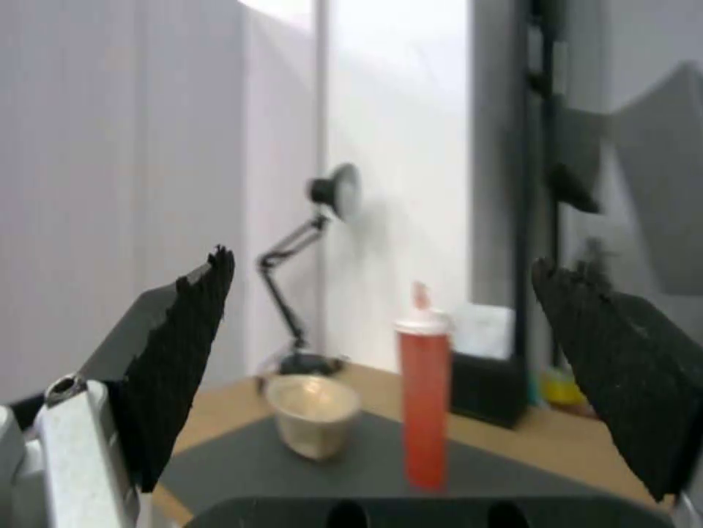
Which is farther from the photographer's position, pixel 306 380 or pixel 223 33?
pixel 223 33

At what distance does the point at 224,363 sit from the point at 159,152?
0.628 m

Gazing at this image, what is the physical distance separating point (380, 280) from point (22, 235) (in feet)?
3.206

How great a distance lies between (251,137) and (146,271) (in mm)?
558

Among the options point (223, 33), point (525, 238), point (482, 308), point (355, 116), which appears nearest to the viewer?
point (482, 308)

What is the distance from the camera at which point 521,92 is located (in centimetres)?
92.9

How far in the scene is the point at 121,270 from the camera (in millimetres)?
1117

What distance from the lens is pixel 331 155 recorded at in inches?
48.18

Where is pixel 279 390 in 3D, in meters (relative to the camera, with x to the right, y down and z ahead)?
(-0.140, 0.182, 0.682)

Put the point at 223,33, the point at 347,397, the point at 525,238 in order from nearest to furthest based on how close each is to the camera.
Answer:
1. the point at 347,397
2. the point at 525,238
3. the point at 223,33

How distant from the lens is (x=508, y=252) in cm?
108.5

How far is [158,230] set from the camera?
1199 mm

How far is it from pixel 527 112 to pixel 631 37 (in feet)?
7.375

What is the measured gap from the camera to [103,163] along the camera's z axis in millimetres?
1073

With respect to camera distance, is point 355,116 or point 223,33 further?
point 223,33

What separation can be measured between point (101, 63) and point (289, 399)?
0.983 meters

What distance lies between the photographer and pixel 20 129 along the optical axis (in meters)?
0.930

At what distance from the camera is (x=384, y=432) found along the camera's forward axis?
2.285 feet

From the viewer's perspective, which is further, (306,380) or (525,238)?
(525,238)

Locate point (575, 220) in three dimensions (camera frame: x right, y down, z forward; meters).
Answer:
(1.567, -0.229, 2.487)

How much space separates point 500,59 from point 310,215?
0.696m

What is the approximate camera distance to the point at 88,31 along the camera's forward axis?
1038 millimetres

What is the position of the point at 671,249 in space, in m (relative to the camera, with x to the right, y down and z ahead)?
(1.388, -0.046, 1.533)
